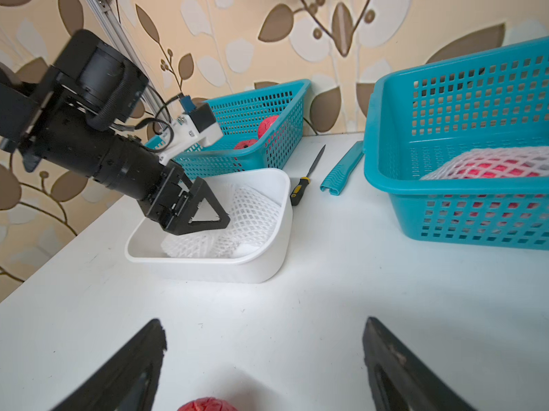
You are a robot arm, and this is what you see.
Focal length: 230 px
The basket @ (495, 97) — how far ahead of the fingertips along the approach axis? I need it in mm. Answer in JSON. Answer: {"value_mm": 282}
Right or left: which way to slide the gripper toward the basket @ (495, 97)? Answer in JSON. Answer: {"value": "right"}
